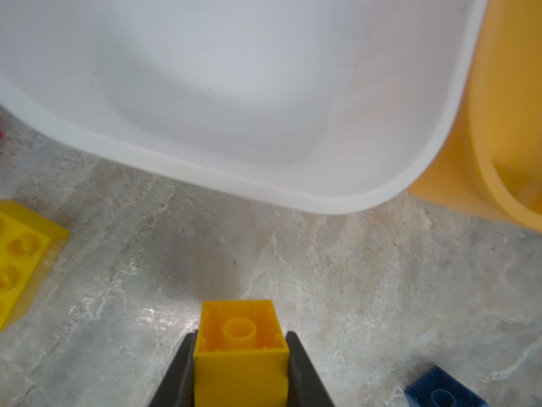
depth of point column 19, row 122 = 10.4 cm
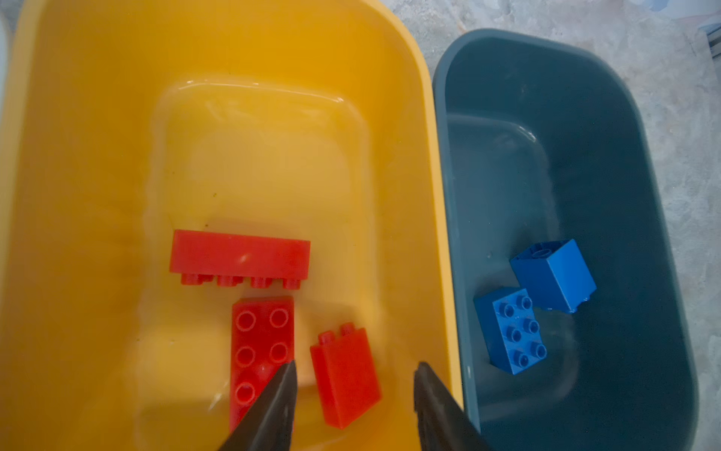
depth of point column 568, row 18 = 27.7 cm
